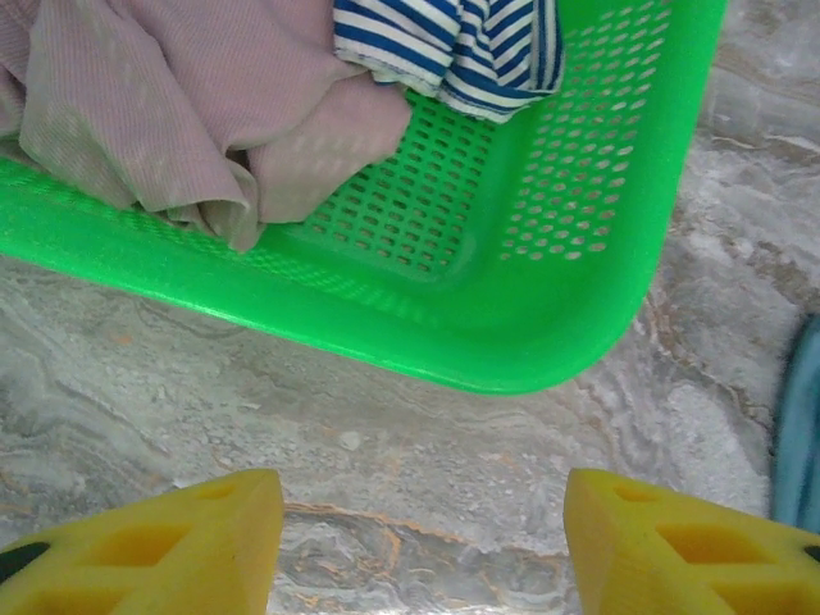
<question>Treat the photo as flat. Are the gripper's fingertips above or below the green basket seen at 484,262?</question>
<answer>Below</answer>
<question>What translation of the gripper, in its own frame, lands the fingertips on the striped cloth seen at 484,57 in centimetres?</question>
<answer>2.9 centimetres right, then 7.7 centimetres up, then 20.1 centimetres forward</answer>
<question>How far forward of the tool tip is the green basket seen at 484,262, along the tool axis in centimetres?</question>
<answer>18.5 centimetres</answer>
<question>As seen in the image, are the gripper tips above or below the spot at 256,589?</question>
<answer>Above</answer>
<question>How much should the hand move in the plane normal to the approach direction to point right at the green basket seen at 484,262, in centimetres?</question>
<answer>3.3 centimetres right, then 2.2 centimetres down</answer>
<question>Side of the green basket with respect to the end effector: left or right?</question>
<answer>Right</answer>
